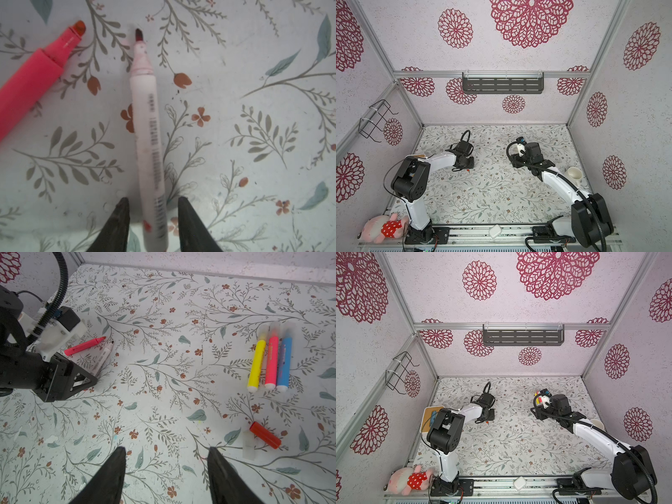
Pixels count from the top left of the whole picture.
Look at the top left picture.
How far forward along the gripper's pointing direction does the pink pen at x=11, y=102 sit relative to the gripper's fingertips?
Roughly 1.3 cm
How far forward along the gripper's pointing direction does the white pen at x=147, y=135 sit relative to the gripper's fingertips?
Roughly 1.3 cm
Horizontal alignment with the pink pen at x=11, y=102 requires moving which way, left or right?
Left
